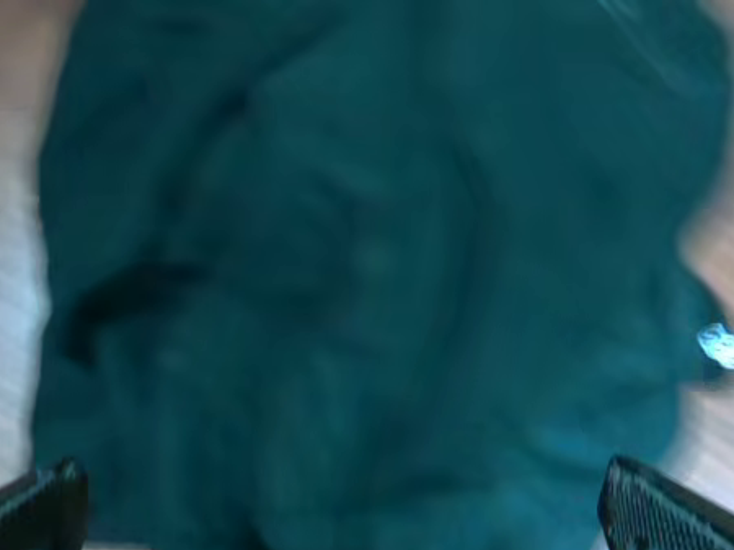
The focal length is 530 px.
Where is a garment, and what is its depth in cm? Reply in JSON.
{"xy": [351, 381], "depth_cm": 27.7}
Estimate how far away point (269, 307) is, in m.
0.28
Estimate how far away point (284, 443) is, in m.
0.27
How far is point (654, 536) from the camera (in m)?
0.08
